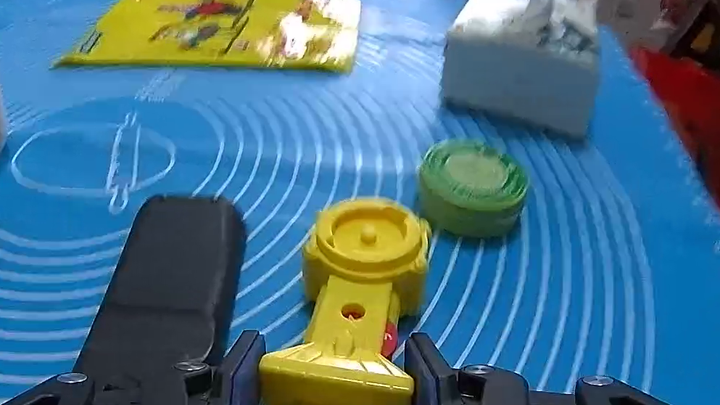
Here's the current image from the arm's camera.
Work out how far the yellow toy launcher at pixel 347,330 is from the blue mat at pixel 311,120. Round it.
Approximately 7 in.

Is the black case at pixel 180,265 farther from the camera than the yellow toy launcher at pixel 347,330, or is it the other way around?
I think the black case.

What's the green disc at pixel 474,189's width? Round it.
Approximately 2 in.

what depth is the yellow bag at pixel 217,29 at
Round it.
The depth is 15 in.

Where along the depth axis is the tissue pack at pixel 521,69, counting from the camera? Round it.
It's about 11 in away.

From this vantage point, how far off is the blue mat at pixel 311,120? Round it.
The camera is 12 in from the blue mat at pixel 311,120.

